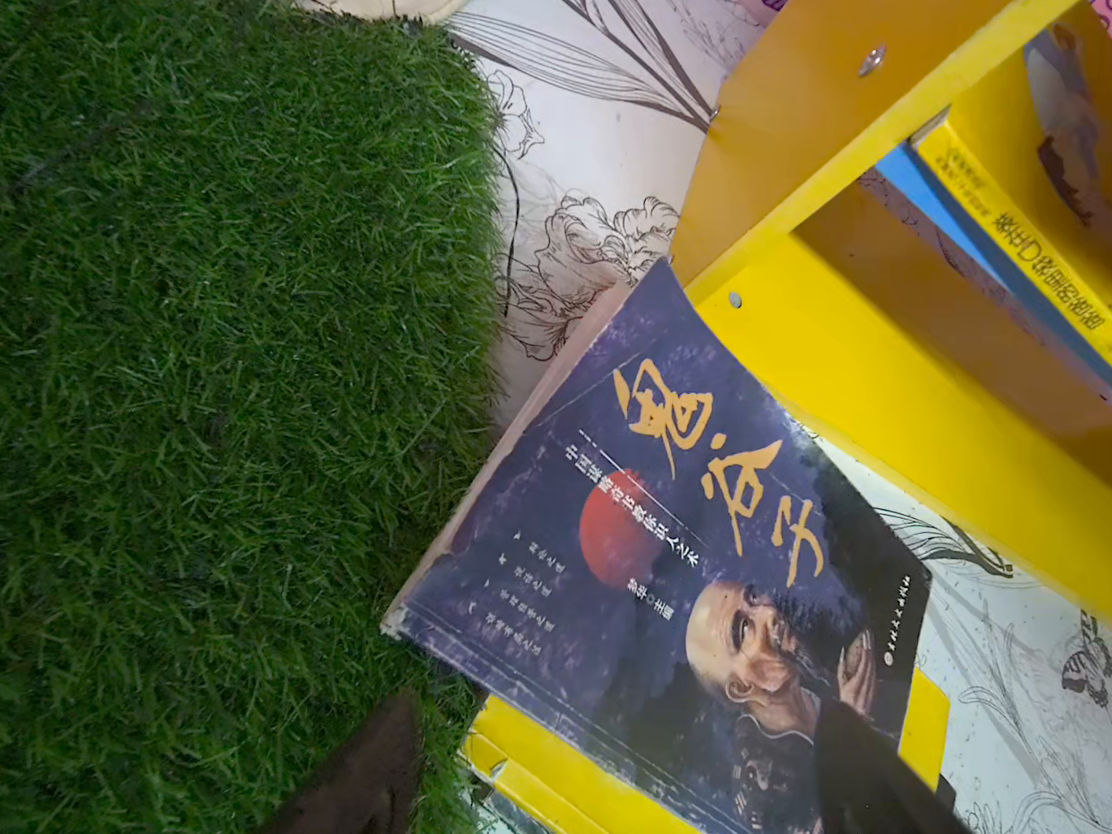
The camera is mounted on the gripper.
Input: Measuring horizontal pixel position from the image's left edge, is the turf nearer to that edge than the yellow book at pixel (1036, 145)?
Output: Yes.
Input: Suppose the yellow book and the turf trade spots. Would the yellow book then be the one farther right in the image?
Output: No.
